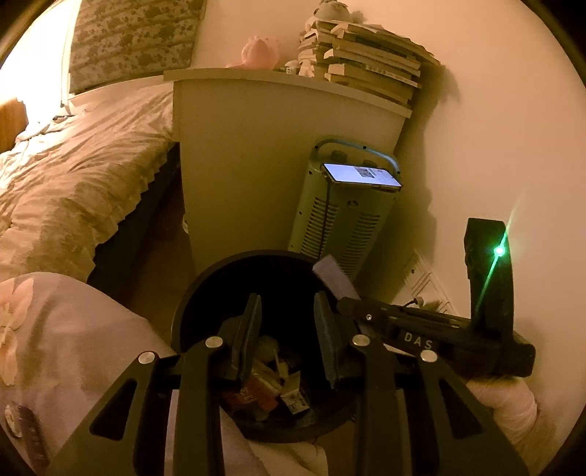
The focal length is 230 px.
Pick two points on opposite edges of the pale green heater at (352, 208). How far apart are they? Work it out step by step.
True size ≈ 19.9 cm
Edges: (302, 186), (384, 223)
Apparent size = sqrt((384 - 302)^2 + (223 - 186)^2) = 90 px
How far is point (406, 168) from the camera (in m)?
0.536
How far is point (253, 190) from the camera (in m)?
0.580
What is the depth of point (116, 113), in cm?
91.2
